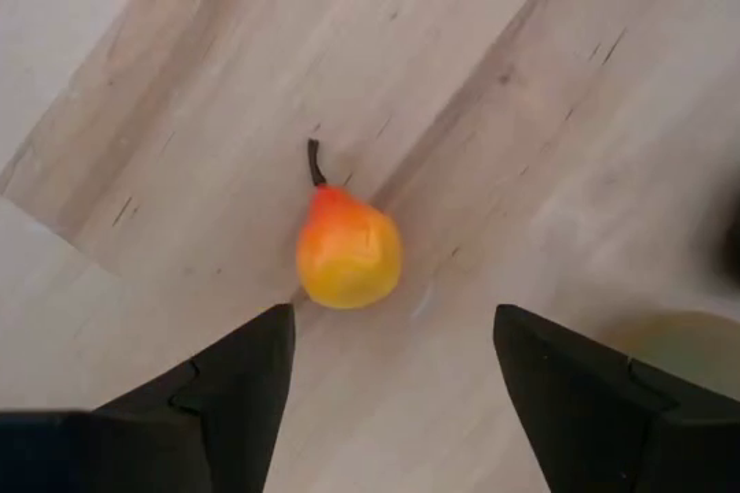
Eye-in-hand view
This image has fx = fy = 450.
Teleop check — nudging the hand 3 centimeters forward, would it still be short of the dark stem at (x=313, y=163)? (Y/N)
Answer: Y
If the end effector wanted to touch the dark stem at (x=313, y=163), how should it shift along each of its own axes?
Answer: left 2.4 centimeters, then up 3.4 centimeters, then forward 4.3 centimeters
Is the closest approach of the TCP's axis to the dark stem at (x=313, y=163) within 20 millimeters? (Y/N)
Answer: N
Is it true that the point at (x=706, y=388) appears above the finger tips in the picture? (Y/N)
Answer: N
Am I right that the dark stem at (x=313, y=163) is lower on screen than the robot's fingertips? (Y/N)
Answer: N
